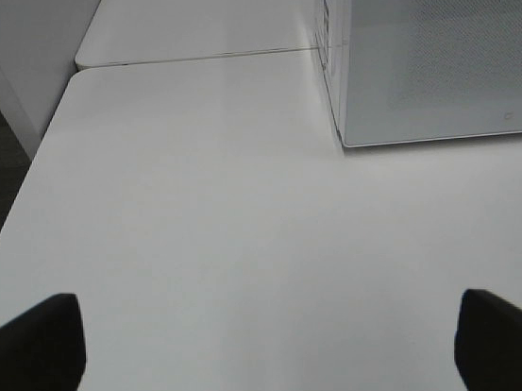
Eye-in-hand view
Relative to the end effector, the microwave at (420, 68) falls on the right.
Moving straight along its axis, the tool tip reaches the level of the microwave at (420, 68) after 36.0 cm.
